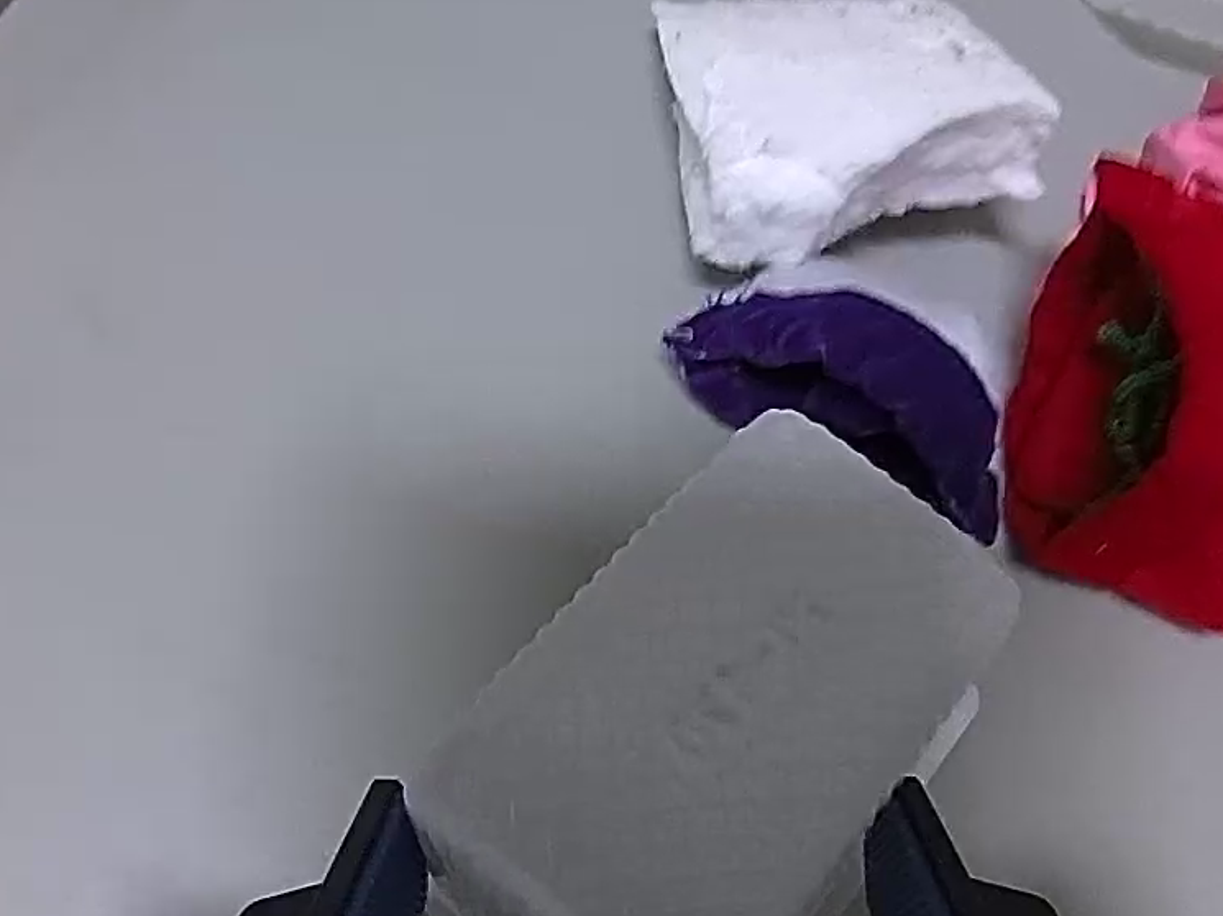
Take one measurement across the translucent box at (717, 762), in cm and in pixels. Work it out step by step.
Actual size ≈ 4.3 cm
Endpoints: (536, 632), (862, 867)
Apparent size = √((862 - 536)² + (867 - 632)²) = 402 px
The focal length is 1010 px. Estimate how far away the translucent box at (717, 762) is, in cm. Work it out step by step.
Depth = focal length × actual size / apparent size = 1010 × 4.3 / 402 = 10.8 cm
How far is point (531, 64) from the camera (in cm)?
18.8
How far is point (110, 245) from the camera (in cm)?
16.1
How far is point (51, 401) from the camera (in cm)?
14.9
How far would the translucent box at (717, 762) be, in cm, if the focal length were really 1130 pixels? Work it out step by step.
Depth = focal length × actual size / apparent size = 1130 × 4.3 / 402 = 12.1 cm
